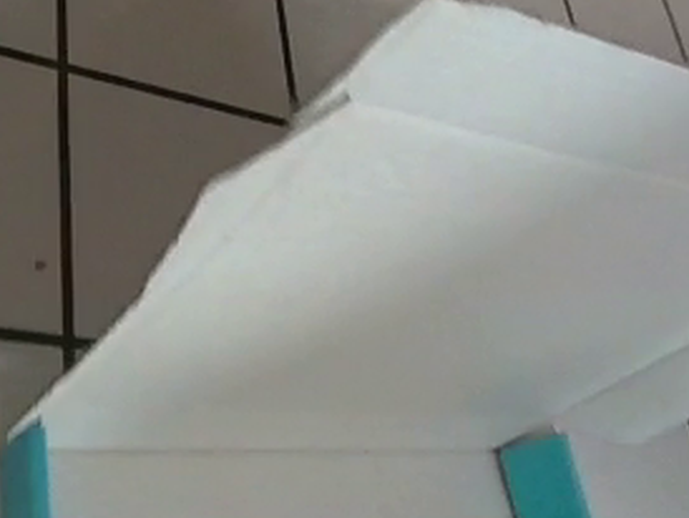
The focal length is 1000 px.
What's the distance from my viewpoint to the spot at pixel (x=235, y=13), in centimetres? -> 39.5
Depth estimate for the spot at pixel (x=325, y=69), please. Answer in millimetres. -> 416
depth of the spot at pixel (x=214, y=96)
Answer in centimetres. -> 37.0
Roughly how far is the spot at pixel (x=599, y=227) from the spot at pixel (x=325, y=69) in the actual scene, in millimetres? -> 207
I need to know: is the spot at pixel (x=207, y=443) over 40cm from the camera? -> nope
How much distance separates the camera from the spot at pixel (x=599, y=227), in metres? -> 0.233
